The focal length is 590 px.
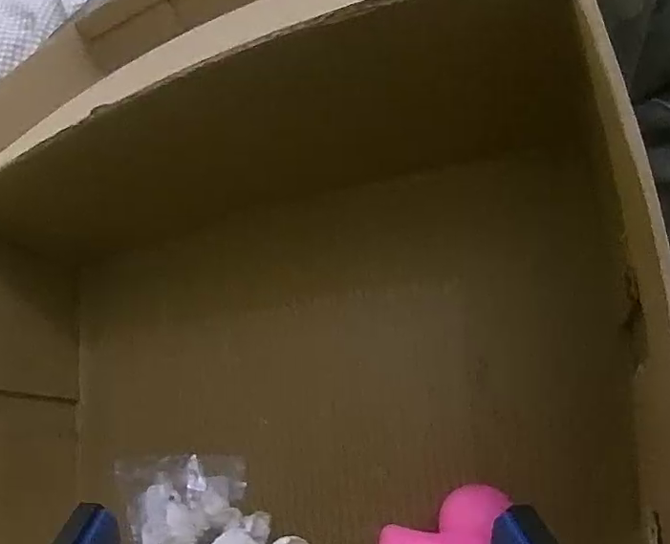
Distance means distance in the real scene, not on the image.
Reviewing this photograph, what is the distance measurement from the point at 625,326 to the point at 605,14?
11.9 centimetres

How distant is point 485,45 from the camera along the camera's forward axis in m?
0.166

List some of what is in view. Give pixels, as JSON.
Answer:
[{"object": "cardboard box", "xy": [631, 233]}]

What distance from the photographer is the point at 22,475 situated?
0.251 m

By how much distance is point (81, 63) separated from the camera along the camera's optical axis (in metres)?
0.356

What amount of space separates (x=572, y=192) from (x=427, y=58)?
0.085 meters

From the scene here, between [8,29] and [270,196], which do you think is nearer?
[270,196]

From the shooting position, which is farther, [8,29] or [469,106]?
[8,29]

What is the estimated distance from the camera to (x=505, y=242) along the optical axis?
225 millimetres

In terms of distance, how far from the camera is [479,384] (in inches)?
8.39

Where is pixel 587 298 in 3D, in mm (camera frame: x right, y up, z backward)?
(94, -8, -205)

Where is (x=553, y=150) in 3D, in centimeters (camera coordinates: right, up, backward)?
(8.8, 5.1, -22.4)

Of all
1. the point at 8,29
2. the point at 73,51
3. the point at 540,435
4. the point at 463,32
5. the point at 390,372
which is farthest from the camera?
the point at 8,29

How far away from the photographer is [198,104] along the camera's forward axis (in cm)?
19.2

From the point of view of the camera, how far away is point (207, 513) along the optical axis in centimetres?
22.7

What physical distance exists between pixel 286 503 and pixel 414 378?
75mm

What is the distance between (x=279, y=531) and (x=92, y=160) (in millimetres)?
170

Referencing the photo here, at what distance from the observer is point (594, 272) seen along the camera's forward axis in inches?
8.11
